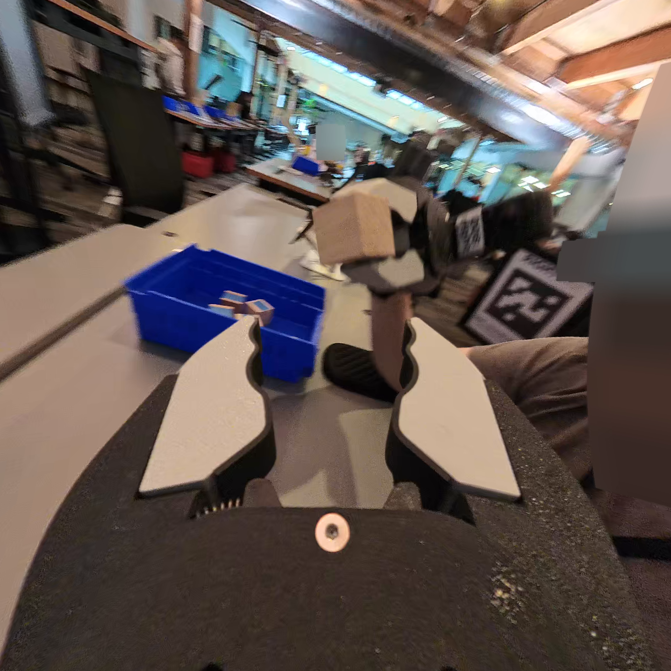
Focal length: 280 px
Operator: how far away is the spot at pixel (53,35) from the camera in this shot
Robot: I'd estimate 3.355 m.
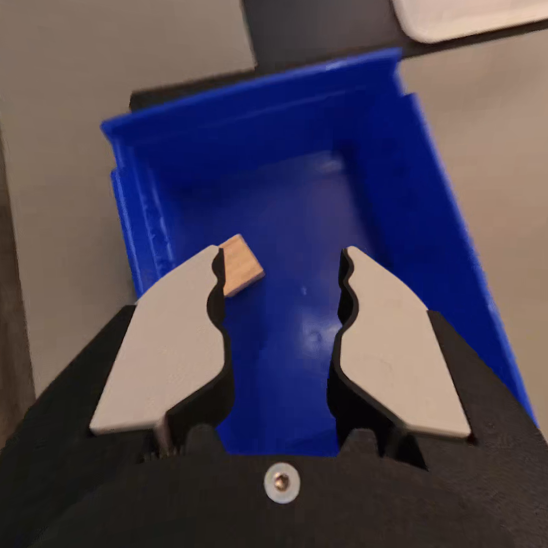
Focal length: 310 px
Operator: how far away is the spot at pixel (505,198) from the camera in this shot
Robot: I'd estimate 0.296 m.
